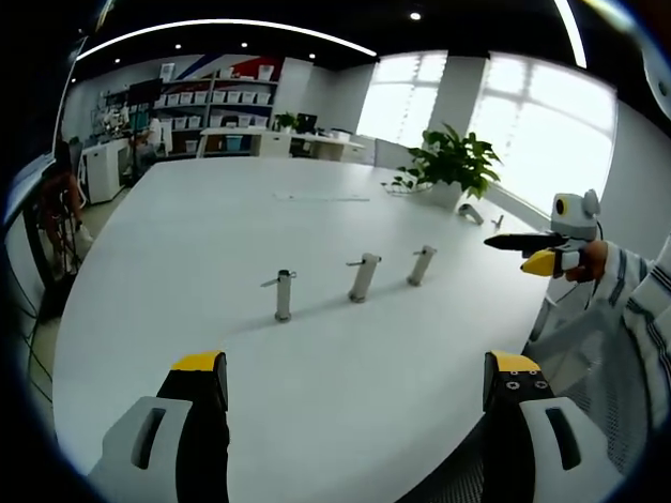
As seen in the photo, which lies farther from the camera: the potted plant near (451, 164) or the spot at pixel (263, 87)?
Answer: The spot at pixel (263, 87)
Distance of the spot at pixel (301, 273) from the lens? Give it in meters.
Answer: 0.320 meters
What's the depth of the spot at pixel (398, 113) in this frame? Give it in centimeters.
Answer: 313.3 centimeters
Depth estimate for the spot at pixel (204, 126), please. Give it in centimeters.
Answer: 363.6 centimeters
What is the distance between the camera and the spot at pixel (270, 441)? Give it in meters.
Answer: 0.126 meters
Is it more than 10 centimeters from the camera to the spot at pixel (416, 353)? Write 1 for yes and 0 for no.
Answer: 1
